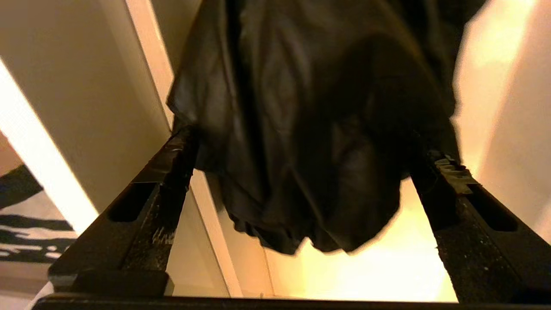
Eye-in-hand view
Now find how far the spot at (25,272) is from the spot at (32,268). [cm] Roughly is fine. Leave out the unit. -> 6
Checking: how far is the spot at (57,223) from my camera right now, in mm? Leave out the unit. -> 858
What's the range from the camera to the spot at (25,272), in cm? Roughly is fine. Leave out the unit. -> 106
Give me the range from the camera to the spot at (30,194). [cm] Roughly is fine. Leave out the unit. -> 80
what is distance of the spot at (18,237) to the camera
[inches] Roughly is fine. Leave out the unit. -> 37
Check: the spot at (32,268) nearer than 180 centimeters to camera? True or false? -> True
